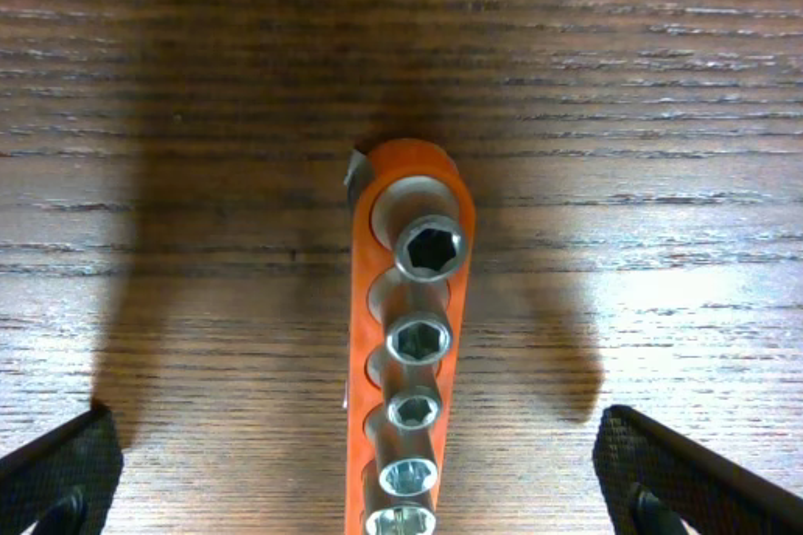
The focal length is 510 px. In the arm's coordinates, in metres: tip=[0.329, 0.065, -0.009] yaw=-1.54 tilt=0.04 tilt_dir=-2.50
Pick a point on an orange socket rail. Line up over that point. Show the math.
Orange socket rail: pixel (402, 159)
Spot straight below the gripper: (357, 434)
Gap right in the image ≈ 0.005 m
Gap up in the image ≈ 0.055 m
Image right, in the arm's axes = (cos(yaw), sin(yaw)) = (cos(-1.54), sin(-1.54)) = (0.031, -1.000)
Image up, in the arm's axes = (-sin(yaw), cos(yaw)) = (1.000, 0.031)
Move = gap right × image right + gap up × image up = 0.005 × (0.031, -1.000) + 0.055 × (1.000, 0.031) = (0.055, -0.003) m
Goal = tip + move = (0.329, 0.065) + (0.055, -0.003) = (0.384, 0.062) m
Distance to move = √(0.055² + (-0.003)²) = 0.055 m
Lined up already (within 0.02 m)? 0.055 ≥ 0.02, so no
